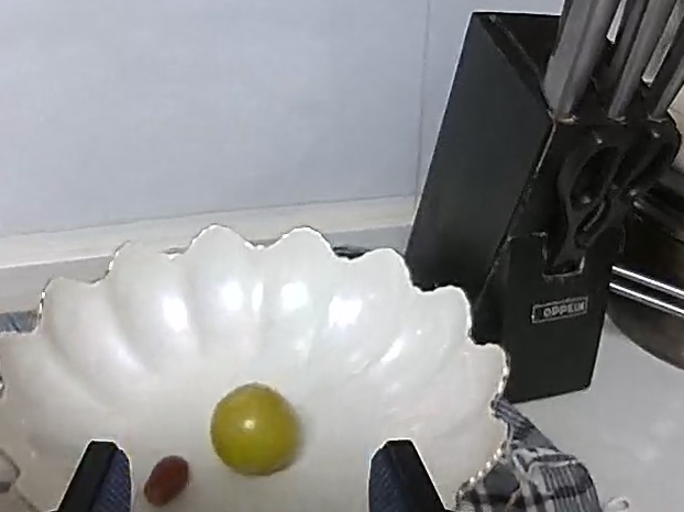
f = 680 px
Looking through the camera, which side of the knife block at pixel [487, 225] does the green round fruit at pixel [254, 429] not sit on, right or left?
right
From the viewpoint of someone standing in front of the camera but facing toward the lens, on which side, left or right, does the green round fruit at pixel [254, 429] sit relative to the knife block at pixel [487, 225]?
right
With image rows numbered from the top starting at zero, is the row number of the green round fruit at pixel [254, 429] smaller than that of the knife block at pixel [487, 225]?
no
